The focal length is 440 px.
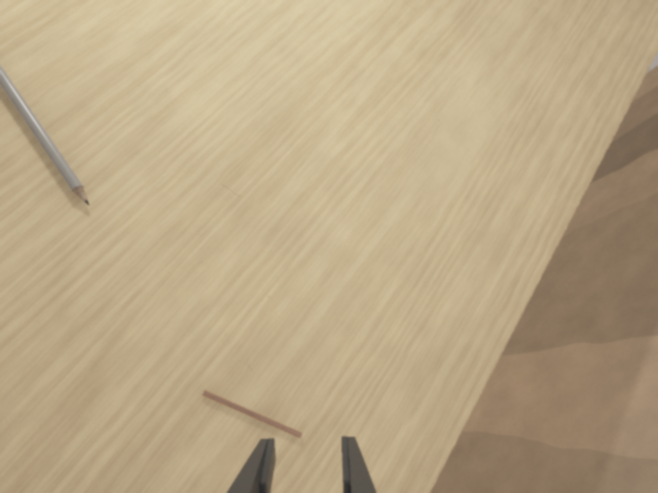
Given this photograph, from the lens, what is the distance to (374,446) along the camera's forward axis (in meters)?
0.29

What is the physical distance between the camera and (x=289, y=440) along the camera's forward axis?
0.914 ft

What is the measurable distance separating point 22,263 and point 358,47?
0.31 m

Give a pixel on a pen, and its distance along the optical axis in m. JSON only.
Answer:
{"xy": [42, 136], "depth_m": 0.292}

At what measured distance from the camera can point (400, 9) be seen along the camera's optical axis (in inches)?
16.36

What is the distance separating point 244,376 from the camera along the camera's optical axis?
0.931 feet

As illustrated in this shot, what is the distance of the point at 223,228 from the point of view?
31.0cm

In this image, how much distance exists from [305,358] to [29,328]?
0.549 ft

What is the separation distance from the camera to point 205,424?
0.885 feet

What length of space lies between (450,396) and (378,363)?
0.06m

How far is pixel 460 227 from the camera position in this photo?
35.8cm

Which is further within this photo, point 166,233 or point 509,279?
point 509,279

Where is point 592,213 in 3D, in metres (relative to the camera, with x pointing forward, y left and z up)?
(0.793, -0.470, 0.060)

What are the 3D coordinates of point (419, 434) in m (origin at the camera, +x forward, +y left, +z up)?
(0.299, -0.061, -0.127)

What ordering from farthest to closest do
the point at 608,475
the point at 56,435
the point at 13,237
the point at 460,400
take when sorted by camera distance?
the point at 608,475 > the point at 460,400 > the point at 13,237 > the point at 56,435

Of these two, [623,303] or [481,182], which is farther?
[623,303]

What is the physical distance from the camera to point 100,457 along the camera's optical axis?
252 millimetres

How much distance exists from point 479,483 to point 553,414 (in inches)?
5.05
